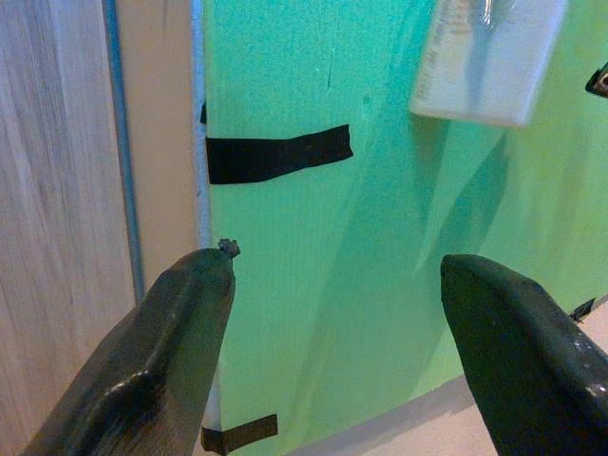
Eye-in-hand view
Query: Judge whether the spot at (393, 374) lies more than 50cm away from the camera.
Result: No
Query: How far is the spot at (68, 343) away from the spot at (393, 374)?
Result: 27.2cm
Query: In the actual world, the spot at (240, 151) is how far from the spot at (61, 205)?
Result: 21.9cm
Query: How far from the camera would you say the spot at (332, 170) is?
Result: 16.8cm
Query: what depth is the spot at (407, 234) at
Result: 21.0cm
